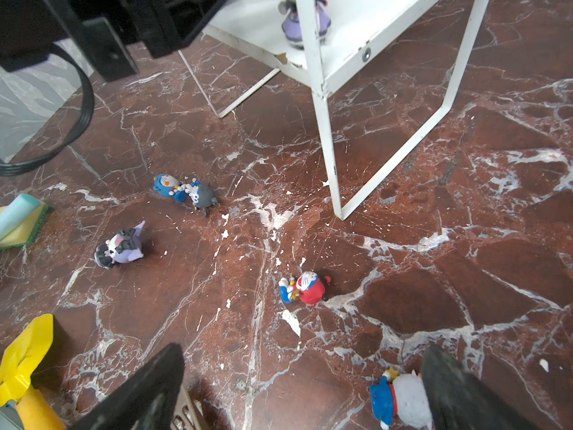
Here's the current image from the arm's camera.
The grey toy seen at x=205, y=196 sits 32.1 centimeters from the camera.
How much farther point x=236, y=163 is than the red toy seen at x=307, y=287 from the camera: 14.2 centimeters.
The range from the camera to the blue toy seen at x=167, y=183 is 34.7 centimeters.
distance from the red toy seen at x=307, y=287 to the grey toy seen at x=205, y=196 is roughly 18.0 centimeters
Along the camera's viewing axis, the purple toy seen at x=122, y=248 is 30.3 centimeters out.
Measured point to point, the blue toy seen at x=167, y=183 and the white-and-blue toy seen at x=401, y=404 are 34.9 centimeters apart.
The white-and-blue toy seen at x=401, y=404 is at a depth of 16.8 centimeters.
